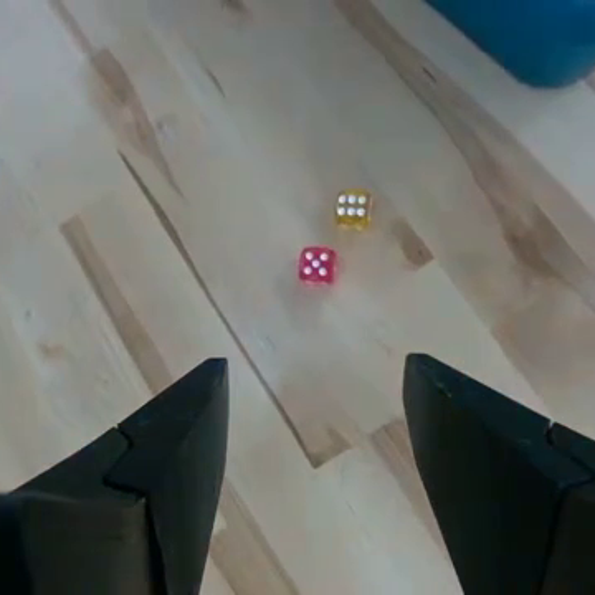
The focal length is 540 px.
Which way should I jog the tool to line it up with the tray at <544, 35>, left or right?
right
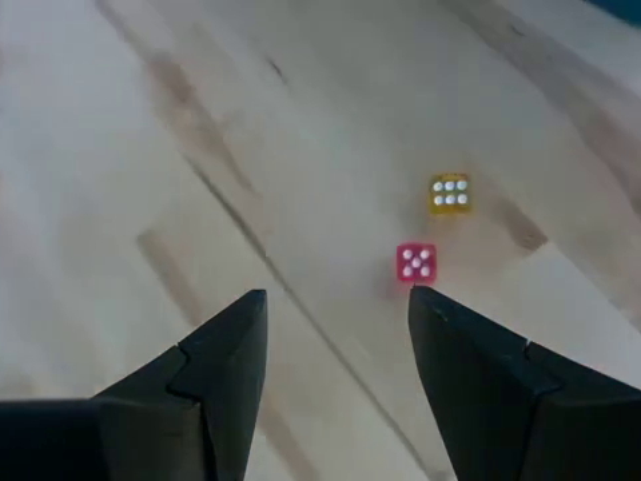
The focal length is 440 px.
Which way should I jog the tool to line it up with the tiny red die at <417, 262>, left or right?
right
